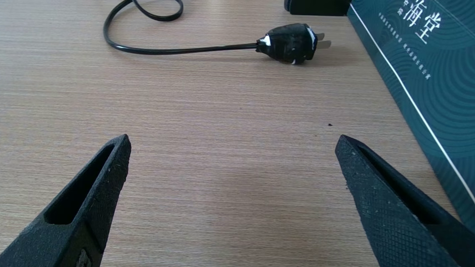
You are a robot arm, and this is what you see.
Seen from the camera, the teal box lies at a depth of 18.4 cm.
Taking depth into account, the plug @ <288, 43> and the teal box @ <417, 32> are 8.6 cm apart.
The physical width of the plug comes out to 3.2 cm.
